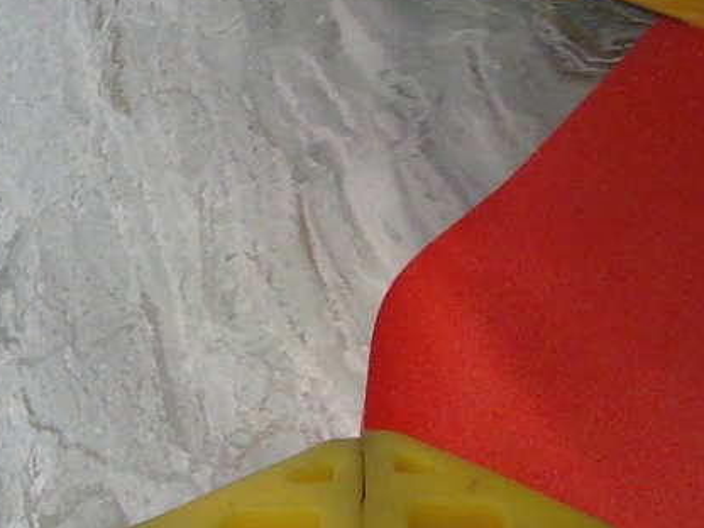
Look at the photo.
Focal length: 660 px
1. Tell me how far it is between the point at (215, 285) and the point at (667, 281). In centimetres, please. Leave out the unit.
11.2
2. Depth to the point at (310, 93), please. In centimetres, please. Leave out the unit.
17.2
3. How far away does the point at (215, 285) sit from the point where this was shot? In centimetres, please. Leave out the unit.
18.0
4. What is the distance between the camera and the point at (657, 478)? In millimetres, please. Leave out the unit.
116
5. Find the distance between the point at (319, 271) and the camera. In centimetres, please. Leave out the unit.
16.3
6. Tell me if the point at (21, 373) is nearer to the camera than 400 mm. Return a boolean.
true
